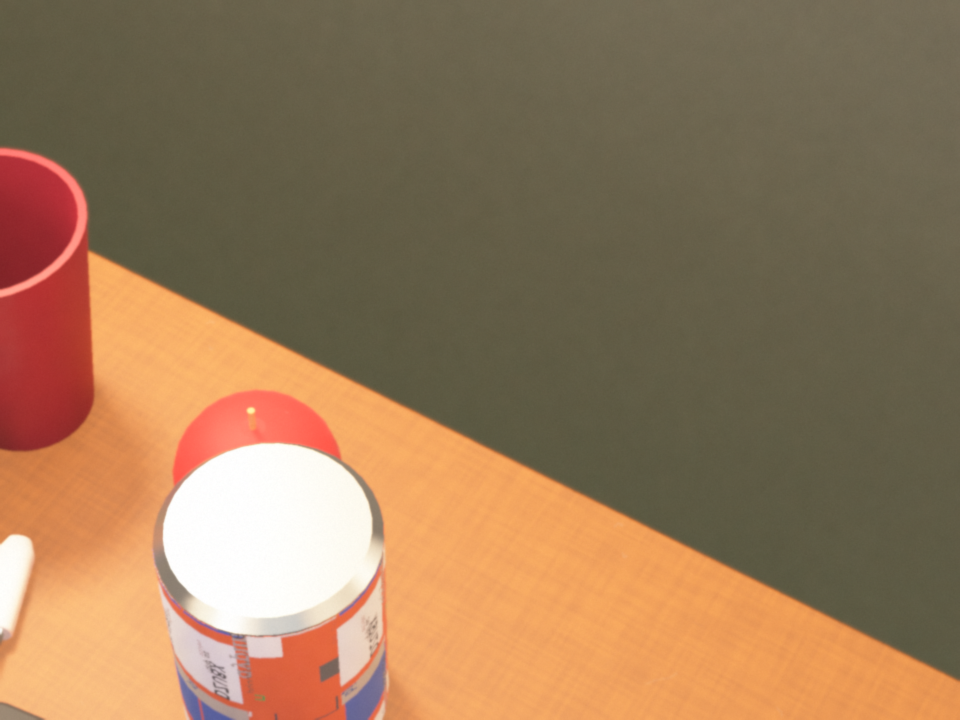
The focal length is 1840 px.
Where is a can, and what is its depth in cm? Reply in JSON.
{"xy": [275, 587], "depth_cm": 57.4}
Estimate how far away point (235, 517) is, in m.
0.589
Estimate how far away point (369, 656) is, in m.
0.614
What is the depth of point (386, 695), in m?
0.661
